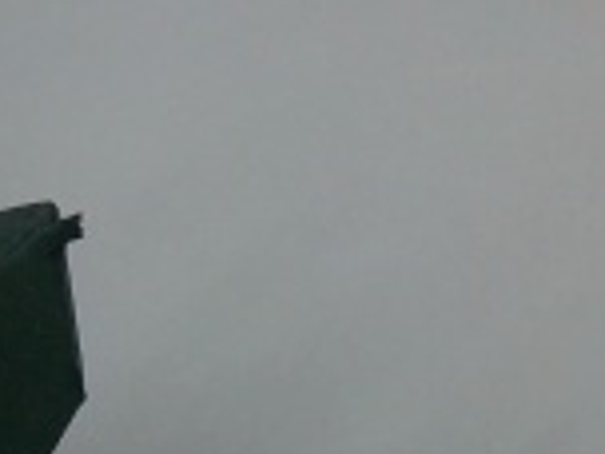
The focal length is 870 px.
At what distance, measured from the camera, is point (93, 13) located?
0.897ft

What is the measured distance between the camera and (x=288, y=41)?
0.272 meters

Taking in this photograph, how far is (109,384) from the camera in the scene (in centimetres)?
18.9

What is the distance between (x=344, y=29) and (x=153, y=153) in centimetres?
8.0

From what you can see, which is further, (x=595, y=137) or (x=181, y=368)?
(x=595, y=137)

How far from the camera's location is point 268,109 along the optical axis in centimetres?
25.1

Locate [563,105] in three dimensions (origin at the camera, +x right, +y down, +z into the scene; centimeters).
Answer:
(8.0, -3.7, 26.3)

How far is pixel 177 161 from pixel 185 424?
0.256 feet

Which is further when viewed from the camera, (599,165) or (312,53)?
(312,53)

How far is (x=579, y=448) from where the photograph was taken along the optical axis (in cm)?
18.6

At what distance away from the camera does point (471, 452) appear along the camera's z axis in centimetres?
18.3

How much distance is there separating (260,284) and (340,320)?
0.021 meters

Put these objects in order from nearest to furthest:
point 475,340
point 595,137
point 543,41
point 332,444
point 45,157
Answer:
1. point 332,444
2. point 475,340
3. point 45,157
4. point 595,137
5. point 543,41

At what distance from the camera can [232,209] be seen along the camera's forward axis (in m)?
0.225

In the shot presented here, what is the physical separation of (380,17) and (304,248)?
10.2 cm

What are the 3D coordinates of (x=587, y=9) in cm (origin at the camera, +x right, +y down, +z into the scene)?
(9.9, -7.5, 29.6)

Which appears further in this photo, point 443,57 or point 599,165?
point 443,57

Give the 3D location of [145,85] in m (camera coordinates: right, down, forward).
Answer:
(-0.044, -0.040, 0.254)

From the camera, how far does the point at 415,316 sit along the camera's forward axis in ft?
0.677

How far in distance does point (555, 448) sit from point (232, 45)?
153 mm

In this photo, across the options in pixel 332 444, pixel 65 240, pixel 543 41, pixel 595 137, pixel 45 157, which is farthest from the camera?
pixel 543 41

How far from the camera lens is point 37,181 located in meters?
0.227

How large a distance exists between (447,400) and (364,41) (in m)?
0.129
